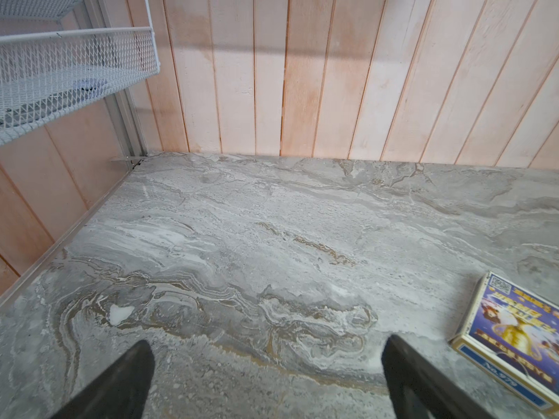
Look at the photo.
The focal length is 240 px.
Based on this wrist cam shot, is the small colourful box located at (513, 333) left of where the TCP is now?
nope

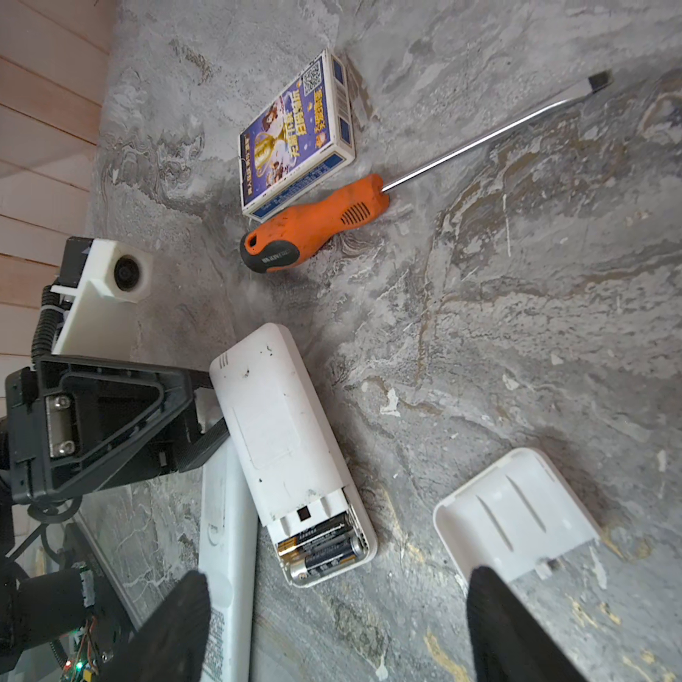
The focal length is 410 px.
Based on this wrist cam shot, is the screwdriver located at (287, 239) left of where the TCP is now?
yep

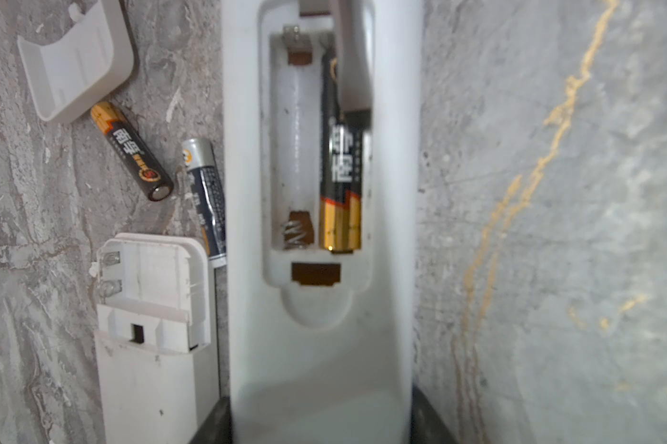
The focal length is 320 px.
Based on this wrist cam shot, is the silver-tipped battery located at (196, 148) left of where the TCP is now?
yep

